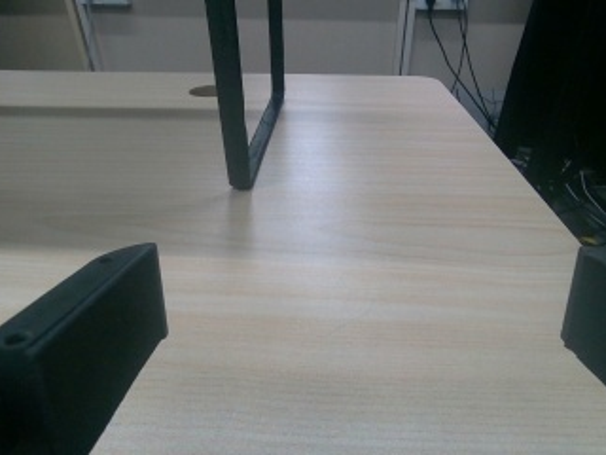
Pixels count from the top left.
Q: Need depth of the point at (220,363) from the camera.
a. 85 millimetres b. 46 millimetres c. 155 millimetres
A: c.
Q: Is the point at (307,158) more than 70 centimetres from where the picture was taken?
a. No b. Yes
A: a.
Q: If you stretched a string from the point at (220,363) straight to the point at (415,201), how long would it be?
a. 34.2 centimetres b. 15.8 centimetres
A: b.
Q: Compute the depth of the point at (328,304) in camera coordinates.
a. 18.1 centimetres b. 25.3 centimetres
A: a.
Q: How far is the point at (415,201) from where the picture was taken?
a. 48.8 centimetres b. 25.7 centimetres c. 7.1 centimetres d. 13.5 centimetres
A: b.
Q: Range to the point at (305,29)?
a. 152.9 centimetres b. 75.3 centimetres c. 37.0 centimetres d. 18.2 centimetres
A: a.
